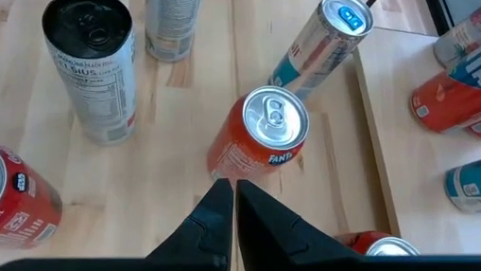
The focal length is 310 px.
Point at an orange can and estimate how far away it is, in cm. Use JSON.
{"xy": [262, 135], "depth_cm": 22.8}
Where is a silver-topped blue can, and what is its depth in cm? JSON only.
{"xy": [339, 25], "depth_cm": 27.1}
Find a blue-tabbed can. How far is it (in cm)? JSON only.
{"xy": [480, 187], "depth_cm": 29.8}
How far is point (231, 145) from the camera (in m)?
0.248
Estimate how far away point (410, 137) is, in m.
0.352
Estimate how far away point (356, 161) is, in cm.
38.0
